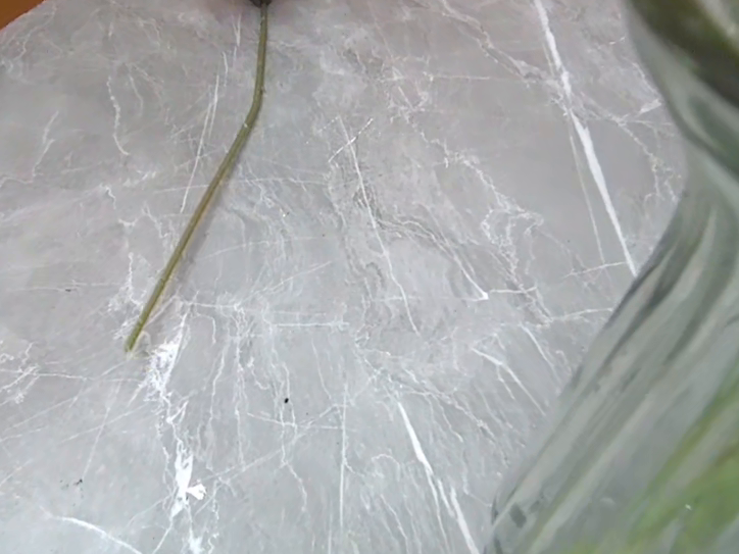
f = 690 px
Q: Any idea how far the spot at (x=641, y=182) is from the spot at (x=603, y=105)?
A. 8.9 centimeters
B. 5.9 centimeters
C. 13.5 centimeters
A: B
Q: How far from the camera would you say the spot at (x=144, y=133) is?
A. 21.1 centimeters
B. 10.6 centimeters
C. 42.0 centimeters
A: C
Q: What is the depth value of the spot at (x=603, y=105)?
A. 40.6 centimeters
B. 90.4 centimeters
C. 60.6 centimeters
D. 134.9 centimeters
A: A
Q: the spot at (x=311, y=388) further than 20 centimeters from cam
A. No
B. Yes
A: B
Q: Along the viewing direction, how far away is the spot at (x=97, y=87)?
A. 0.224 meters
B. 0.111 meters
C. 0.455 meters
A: C
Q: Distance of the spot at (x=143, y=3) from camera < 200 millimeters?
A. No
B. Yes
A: A
